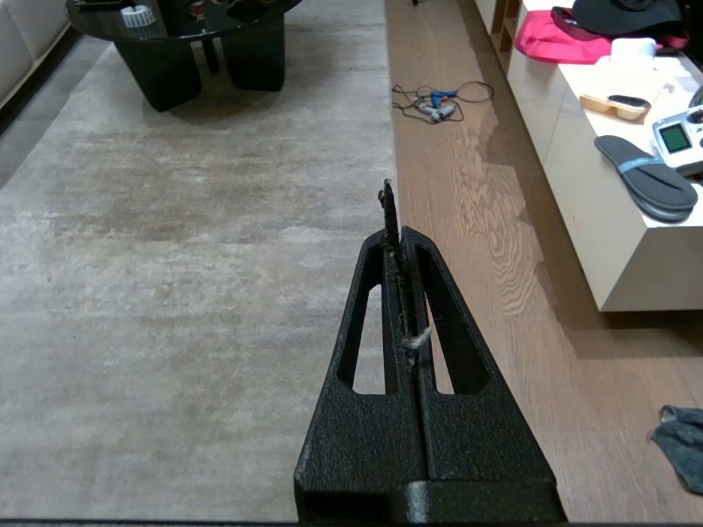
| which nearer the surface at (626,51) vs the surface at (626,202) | The surface at (626,202). |
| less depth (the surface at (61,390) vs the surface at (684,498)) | The surface at (684,498). |
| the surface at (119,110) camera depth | 204.6 centimeters. |
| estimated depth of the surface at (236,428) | 112.4 centimeters. |
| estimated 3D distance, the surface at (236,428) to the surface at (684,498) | 97.2 centimeters. |
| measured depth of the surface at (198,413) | 115.2 centimeters. |
